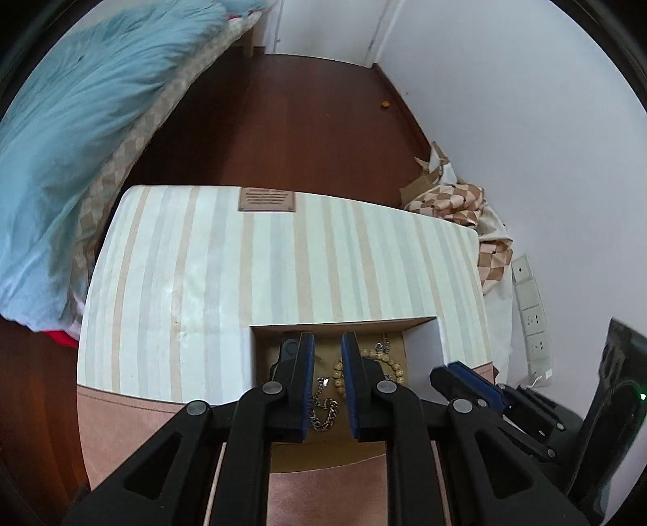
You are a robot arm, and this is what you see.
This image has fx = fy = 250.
The surface at (395,213) lies at roughly 35.1 cm from the camera.
Measured from the camera, the farther of the surface at (256,67) and the surface at (533,294) is the surface at (256,67).
The surface at (391,138) has a depth from the camera of 117.6 cm.
Of the surface at (410,254) and the surface at (354,92), the shallower in depth is the surface at (410,254).
Measured point to point, the surface at (391,138) and the surface at (256,67) are 111.9 cm apart.
The 3D distance between the surface at (533,294) and the surface at (317,427) comes to 77.7 cm.
In this image, the depth of the surface at (317,427) is roughly 21.8 cm.
In the real scene, the surface at (395,213) and the surface at (354,92) are separated by 148.6 cm, point to point.
